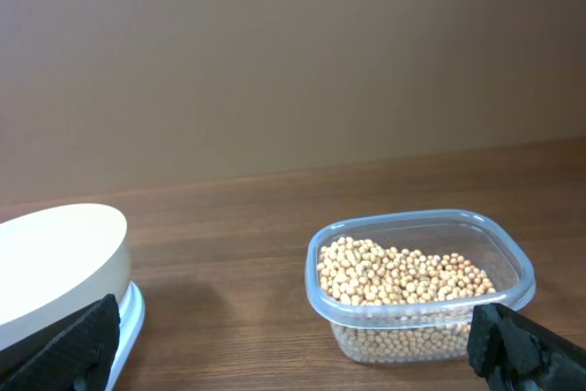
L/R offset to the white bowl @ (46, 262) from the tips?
left: 0.255 m
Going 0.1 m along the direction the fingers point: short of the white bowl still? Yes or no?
yes
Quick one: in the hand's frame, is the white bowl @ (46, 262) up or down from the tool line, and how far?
down: 0.154 m
